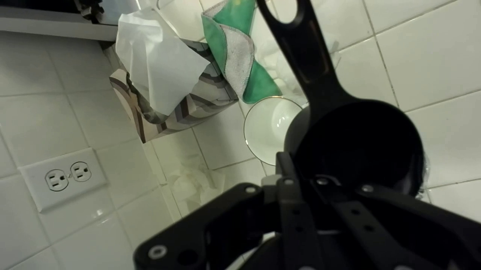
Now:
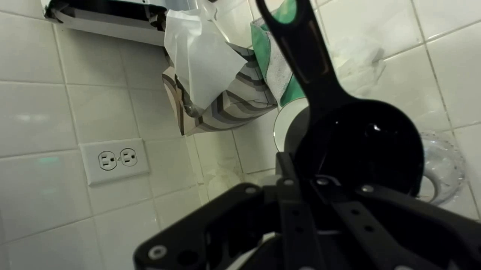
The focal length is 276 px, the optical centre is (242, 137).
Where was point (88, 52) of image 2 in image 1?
[7, 56]
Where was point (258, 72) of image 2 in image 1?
[216, 67]
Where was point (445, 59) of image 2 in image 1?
[393, 49]
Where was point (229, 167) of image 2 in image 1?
[194, 166]
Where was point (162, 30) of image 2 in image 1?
[98, 23]
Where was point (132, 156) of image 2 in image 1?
[85, 170]
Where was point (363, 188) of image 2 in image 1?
on the gripper
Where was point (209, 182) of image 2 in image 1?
[174, 183]
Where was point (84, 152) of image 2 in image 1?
[26, 175]
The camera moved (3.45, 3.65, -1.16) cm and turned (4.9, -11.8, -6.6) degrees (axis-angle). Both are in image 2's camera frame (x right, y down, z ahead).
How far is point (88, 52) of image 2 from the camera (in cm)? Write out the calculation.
Same point in image 1: (7, 56)
Lens distortion: small
Without the rotation = (7, 56) rotated by (-4.9, 11.8, 6.6) degrees = (103, 70)
Parallax in y = 70 - 52 = 18 px
Pixels from centre = 70 - 137 = -67 px
Depth = (focal length * move down - pixels from centre * move ahead) / parallax = (276 * 3.65 - (-67) * (-1.16)) / 18 = (1007.4 - 77.72) / 18 = 929.68 / 18 = 51.6 cm
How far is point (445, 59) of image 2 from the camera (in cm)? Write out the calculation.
Same point in image 1: (393, 49)
Lens distortion: small
Without the rotation = (393, 49) rotated by (-4.9, 11.8, 6.6) degrees = (482, 87)
Parallax in x = 482 - 445 = 37 px
Pixels from centre = 482 - 242 = 240 px
Depth = (focal length * move right - pixels from centre * move ahead) / parallax = (276 * 3.45 - 240 * (-1.16)) / 37 = (952.2 - (-278.4)) / 37 = 1230.6 / 37 = 33.3 cm
